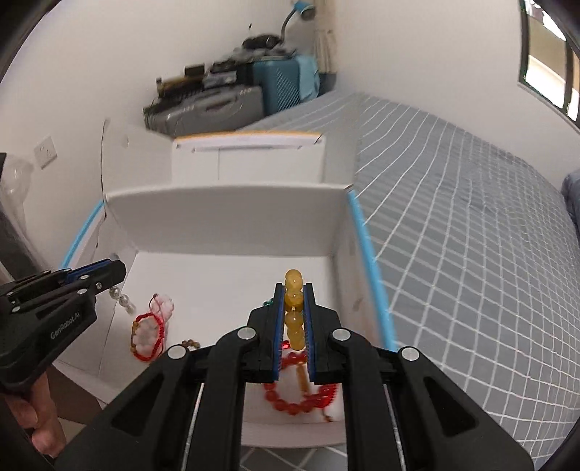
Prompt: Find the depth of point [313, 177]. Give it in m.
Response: ~0.451 m

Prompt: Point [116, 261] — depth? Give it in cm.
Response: ~13.7 cm

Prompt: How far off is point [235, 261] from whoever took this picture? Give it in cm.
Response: ~30.8 cm

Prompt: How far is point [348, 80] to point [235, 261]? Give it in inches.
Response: ~46.1 in

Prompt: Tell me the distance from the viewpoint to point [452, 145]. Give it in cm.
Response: ~67.9 cm

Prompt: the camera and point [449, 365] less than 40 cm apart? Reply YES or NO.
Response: YES

